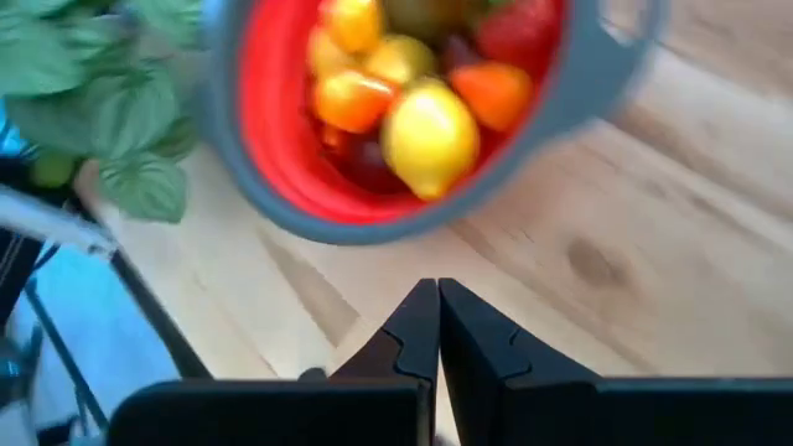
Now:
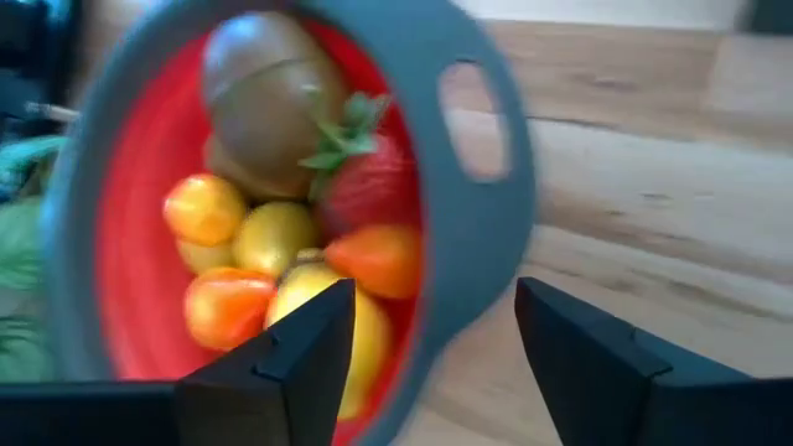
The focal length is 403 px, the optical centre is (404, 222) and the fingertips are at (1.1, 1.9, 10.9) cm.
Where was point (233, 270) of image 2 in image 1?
[363, 75]
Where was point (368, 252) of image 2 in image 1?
[489, 81]
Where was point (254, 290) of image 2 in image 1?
[380, 91]
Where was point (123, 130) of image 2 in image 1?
out of view
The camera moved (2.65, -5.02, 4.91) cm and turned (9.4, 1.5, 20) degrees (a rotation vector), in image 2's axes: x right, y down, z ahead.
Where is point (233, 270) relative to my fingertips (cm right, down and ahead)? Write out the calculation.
In image 1: (363, 75)
Lens distortion: small
Without the rotation = (363, 75) rotated by (-9.4, -1.5, -20) degrees = (319, 168)
Parallax in y = 168 - 270 = -102 px
Pixels from centre = 168 - 222 = -54 px
Depth = (focal length * move down - pixels from centre * move ahead) / parallax = (403 * (-5.02) - (-54) * 4.91) / (-102) = (-2023.06 - (-265.14)) / (-102) = -1757.92 / (-102) = 17.2 cm
Right of the camera = (x - centre x) * depth / focal length = (233 - 404) * 17.2 / 403 = -7.3 cm
Down from the camera = (y - centre y) * depth / focal length = (270 - 222) * 17.2 / 403 = 2.0 cm
Offset = (right, down, depth) - fingertips = (-7.3, 2.0, 17.2) - (1.1, 1.9, 10.9) = (-8.4, 0.1, 6.3) cm
Between the fingers? no
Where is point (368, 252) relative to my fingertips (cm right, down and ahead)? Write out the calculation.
In image 1: (489, 81)
Lens distortion: small
Without the rotation = (489, 81) rotated by (-9.4, -1.5, -20) degrees = (435, 134)
Parallax in y = 134 - 252 = -118 px
Pixels from centre = 134 - 222 = -88 px
Depth = (focal length * move down - pixels from centre * move ahead) / parallax = (403 * (-5.02) - (-88) * 4.91) / (-118) = (-2023.06 - (-432.08)) / (-118) = -1590.98 / (-118) = 13.5 cm
Right of the camera = (x - centre x) * depth / focal length = (368 - 404) * 13.5 / 403 = -1.2 cm
Down from the camera = (y - centre y) * depth / focal length = (252 - 222) * 13.5 / 403 = 1.0 cm
Offset = (right, down, depth) - fingertips = (-1.2, 1.0, 13.5) - (1.1, 1.9, 10.9) = (-2.3, -0.9, 2.6) cm
Between the fingers? no
